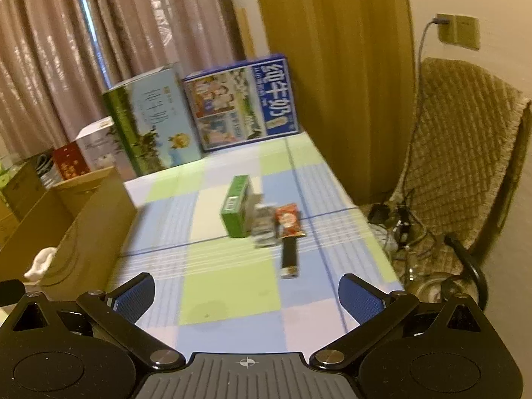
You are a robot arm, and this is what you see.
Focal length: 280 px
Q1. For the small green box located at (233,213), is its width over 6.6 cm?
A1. No

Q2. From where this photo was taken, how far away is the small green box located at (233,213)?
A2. I'd say 46.5 cm.

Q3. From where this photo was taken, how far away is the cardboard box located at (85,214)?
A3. Roughly 43.7 cm.

